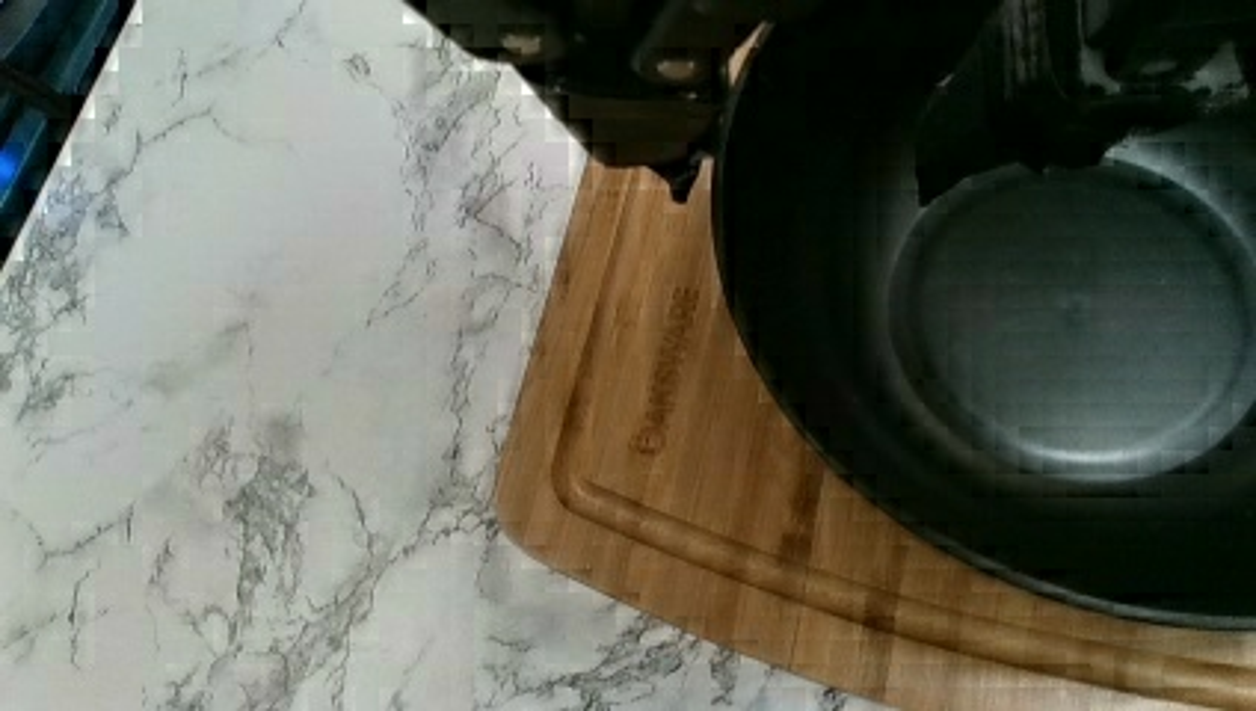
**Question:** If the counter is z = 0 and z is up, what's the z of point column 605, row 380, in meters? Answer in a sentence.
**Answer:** It's 0.019m up.

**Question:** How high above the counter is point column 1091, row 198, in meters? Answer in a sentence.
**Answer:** It's 0.018m up.

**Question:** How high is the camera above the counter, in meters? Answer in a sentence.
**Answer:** The camera is at 0.249m.

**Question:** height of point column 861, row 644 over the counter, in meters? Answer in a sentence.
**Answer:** It's 0.017m up.

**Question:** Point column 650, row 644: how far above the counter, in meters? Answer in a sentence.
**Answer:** It's 0.000m up.

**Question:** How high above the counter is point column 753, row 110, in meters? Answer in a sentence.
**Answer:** Its height is 0.081m.

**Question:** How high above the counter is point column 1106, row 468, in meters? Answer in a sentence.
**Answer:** It's 0.017m up.

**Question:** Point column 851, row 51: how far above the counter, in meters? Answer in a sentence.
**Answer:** Its height is 0.070m.

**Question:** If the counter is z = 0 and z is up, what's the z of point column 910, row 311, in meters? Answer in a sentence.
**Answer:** It's 0.019m up.

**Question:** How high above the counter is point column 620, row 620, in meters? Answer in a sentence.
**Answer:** It's 0.000m up.

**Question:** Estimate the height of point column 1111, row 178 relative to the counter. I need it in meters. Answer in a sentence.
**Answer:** Its height is 0.018m.

